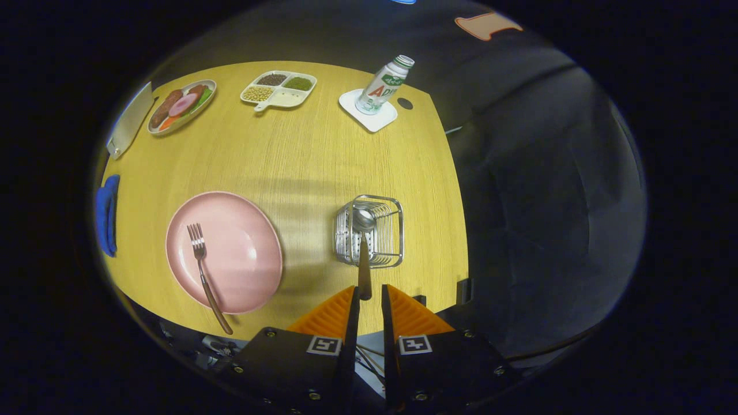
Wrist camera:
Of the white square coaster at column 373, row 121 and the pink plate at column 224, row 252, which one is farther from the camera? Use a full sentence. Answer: Comparing the pink plate at column 224, row 252 with the white square coaster at column 373, row 121, the object at greater depth is the white square coaster.
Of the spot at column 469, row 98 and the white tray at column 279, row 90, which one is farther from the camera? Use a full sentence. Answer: Comparing the white tray at column 279, row 90 with the spot at column 469, row 98, the object at greater depth is the spot at column 469, row 98.
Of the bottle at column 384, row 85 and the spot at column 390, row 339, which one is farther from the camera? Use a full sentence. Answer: Comparing the spot at column 390, row 339 with the bottle at column 384, row 85, the object at greater depth is the bottle at column 384, row 85.
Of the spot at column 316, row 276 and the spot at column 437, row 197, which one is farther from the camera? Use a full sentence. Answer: Comparing the spot at column 437, row 197 with the spot at column 316, row 276, the object at greater depth is the spot at column 437, row 197.
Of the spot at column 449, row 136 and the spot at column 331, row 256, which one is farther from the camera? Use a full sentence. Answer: Comparing the spot at column 331, row 256 with the spot at column 449, row 136, the object at greater depth is the spot at column 449, row 136.
